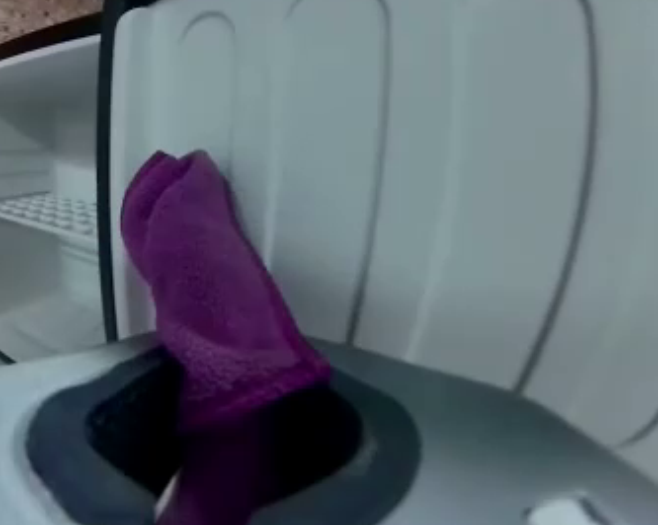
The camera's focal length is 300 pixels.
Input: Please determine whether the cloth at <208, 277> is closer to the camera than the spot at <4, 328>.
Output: Yes
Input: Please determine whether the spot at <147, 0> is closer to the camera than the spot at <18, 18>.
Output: Yes
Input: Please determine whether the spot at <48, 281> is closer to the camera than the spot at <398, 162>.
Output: No
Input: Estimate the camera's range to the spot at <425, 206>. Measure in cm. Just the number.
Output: 8.0
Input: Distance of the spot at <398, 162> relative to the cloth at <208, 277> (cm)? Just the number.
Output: 6.6
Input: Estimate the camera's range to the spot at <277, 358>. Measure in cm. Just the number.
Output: 8.8
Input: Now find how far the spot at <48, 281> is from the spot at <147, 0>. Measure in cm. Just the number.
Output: 56.7
